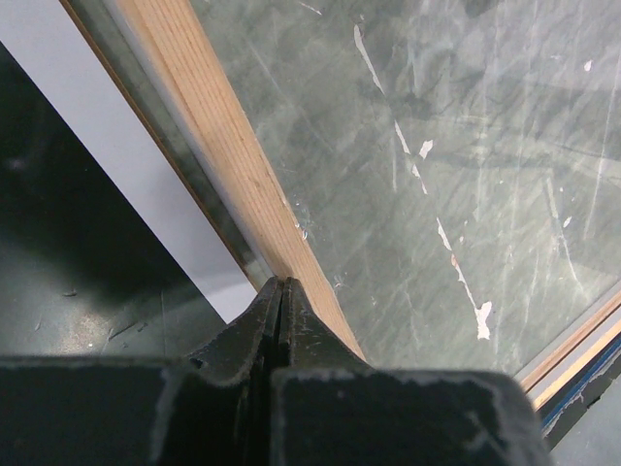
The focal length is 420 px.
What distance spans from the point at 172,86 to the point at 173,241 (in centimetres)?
4.9

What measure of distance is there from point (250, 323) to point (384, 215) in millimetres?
107

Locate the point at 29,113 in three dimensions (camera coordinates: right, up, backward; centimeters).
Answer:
(-7.4, 3.2, -10.8)

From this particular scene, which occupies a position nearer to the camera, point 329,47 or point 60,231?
point 60,231

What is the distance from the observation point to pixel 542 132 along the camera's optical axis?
22.2 cm

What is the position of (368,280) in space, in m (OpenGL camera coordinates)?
(0.027, -0.022, -0.198)

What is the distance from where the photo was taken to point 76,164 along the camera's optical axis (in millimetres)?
117

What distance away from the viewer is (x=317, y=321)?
3.94 inches

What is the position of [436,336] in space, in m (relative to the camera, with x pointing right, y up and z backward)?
(0.073, -0.060, -0.243)

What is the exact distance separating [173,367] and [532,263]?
0.277m

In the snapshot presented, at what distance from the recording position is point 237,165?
12.6 cm

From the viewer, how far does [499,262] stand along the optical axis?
24.7 cm

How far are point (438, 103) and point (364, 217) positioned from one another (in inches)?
2.28

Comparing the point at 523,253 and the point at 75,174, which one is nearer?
the point at 75,174

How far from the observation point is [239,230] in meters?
0.143

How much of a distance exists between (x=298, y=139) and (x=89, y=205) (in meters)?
0.073

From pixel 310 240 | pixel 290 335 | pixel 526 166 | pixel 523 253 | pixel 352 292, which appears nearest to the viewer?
pixel 290 335

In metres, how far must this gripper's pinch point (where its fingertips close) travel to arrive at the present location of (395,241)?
0.070

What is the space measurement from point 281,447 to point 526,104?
0.731ft

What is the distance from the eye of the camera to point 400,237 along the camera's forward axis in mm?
198

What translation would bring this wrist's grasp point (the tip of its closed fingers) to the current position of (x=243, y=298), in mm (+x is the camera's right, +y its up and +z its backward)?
(-16, -6, -5)

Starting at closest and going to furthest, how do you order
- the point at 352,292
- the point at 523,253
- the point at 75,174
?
the point at 75,174 < the point at 352,292 < the point at 523,253

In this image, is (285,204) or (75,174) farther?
(285,204)

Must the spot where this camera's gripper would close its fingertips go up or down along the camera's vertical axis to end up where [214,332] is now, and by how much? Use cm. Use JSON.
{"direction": "down", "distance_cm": 1.9}

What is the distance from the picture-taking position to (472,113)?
0.192m

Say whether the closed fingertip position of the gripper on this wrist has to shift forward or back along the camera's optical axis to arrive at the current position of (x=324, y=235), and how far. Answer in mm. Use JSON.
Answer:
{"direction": "forward", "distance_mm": 26}

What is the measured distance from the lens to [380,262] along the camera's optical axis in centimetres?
19.8
